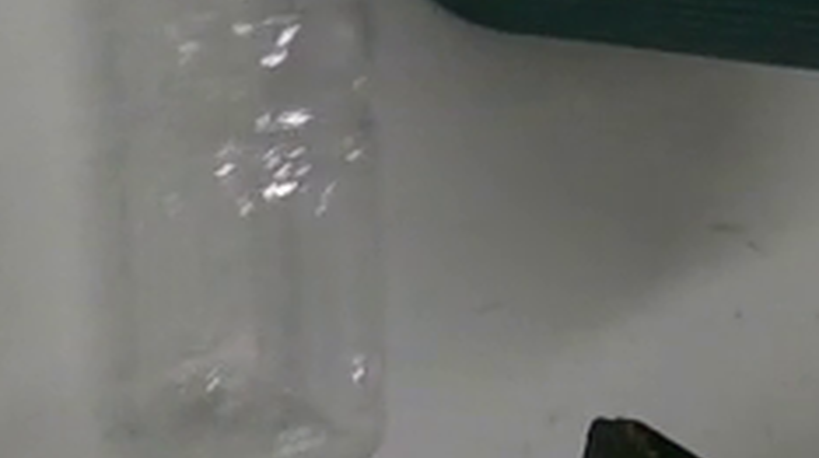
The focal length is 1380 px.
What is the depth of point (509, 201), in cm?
44.8
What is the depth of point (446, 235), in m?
0.43
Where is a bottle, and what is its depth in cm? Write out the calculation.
Position in the image: (250, 354)
Edges: (113, 48), (368, 45)
Size in pixels = sqrt((368 - 113)^2 + (48 - 45)^2) = 255 px
Actual size: about 6.7 cm
Depth = focal length * actual size / size in pixels = 1380 * 6.7 / 255 = 36.3 cm
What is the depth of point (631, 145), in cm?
47.4
